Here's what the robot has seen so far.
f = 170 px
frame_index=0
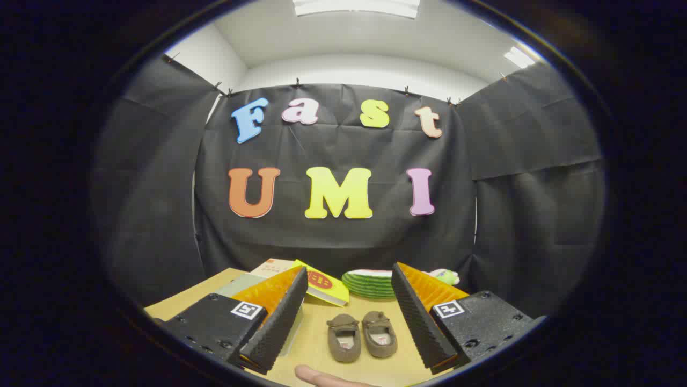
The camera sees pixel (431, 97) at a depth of 103.3 cm.
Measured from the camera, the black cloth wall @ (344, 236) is 88.2 cm away.
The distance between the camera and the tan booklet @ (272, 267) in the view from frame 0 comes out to 63.1 cm.
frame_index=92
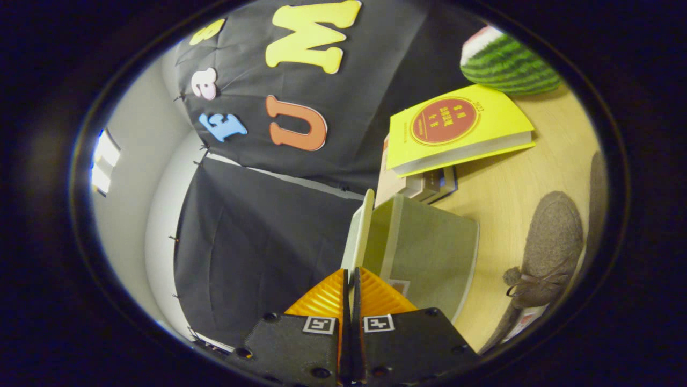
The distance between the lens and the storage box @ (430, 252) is 17.5 cm.
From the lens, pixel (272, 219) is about 100.6 cm away.
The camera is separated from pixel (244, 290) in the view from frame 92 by 80.9 cm.
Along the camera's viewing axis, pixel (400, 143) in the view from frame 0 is 97.5 cm out.
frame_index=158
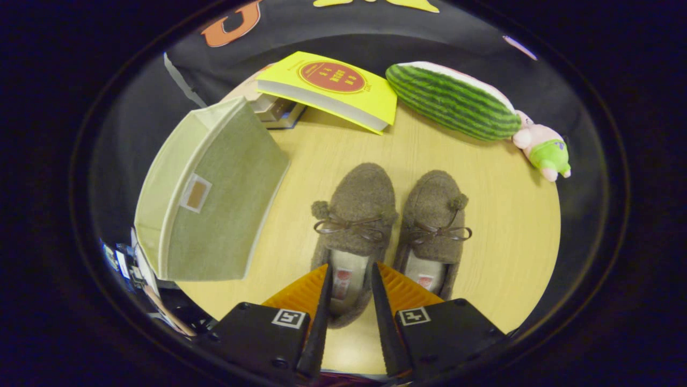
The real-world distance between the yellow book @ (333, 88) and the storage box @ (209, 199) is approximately 27.2 cm.
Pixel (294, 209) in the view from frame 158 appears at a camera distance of 26.4 cm.
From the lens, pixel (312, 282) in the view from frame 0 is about 56.0 cm away.
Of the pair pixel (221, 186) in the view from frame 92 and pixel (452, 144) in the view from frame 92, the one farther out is pixel (221, 186) in the view from frame 92.
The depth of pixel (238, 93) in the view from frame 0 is 94.0 cm.
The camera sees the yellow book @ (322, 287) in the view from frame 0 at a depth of 55.9 cm.
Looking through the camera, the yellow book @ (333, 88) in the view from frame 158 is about 24.8 cm away.
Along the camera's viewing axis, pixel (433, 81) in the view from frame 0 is 106.1 cm out.
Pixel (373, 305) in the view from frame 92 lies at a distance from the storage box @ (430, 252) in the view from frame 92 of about 12.7 cm.
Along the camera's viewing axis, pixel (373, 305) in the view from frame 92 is 7.7 cm out.
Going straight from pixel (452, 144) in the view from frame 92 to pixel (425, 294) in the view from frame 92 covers 24.3 cm.
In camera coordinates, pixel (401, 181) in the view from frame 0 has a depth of 94.6 cm.
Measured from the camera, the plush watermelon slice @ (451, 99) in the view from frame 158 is 21.4 cm away.
